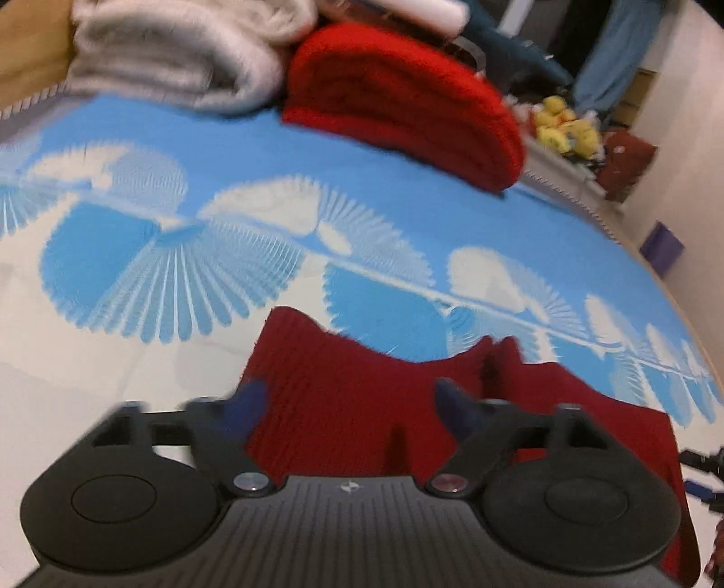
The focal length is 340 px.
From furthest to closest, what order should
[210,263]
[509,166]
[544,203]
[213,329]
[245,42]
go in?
[544,203] → [509,166] → [245,42] → [210,263] → [213,329]

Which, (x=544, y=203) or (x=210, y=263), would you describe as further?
(x=544, y=203)

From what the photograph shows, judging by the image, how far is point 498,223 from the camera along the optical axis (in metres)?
0.637

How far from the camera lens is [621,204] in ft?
3.999

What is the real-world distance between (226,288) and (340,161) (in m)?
0.380

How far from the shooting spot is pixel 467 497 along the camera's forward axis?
0.056 metres

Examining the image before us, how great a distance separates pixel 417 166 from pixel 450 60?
0.264 metres

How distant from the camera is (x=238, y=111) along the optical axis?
22.04 inches

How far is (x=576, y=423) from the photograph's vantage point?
0.080 metres

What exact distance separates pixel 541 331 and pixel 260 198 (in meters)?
0.412

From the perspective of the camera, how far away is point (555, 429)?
7.8 centimetres

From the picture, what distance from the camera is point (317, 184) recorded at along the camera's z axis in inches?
18.30

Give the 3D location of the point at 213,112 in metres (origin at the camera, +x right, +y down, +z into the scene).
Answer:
(-0.277, -0.373, 0.545)

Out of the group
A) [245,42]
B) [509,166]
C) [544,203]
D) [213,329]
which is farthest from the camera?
[544,203]

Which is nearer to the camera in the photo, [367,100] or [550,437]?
[550,437]

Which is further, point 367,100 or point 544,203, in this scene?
point 544,203

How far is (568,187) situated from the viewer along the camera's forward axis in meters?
1.202

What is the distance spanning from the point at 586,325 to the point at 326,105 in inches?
25.39

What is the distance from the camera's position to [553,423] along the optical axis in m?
0.081

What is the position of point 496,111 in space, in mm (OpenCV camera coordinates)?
(301, -401, 583)

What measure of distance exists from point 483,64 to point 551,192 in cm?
60.6

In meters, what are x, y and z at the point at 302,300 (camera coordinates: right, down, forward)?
(-0.046, -0.002, 0.301)

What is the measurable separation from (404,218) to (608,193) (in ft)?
4.536
